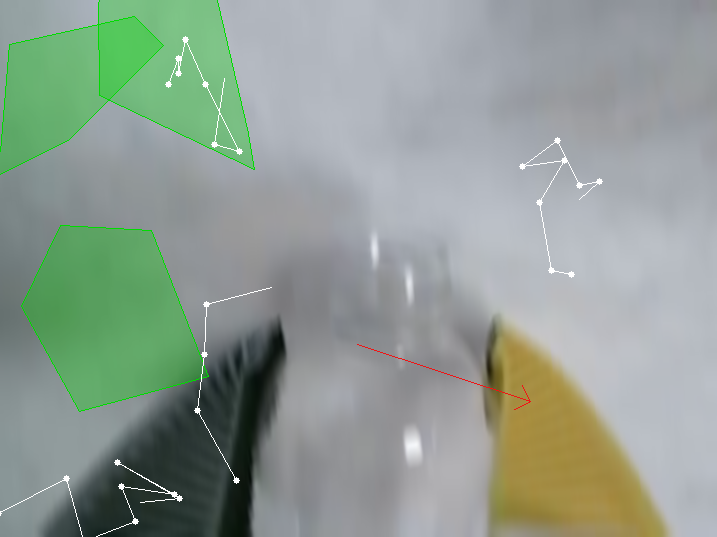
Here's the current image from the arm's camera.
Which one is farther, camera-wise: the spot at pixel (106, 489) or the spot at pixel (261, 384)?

The spot at pixel (261, 384).

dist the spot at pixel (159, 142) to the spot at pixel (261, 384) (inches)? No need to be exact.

2 inches.

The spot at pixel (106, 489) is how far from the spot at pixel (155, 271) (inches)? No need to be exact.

2 inches.

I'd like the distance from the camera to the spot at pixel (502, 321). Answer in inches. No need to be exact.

5 inches.

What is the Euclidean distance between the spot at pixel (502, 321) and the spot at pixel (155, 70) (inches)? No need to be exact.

3 inches.

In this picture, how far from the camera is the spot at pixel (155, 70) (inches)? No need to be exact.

5 inches.

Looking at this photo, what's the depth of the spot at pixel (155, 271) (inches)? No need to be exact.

5 inches.

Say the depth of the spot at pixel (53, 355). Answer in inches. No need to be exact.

5 inches.

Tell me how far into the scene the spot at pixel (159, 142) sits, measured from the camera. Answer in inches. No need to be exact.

5 inches.

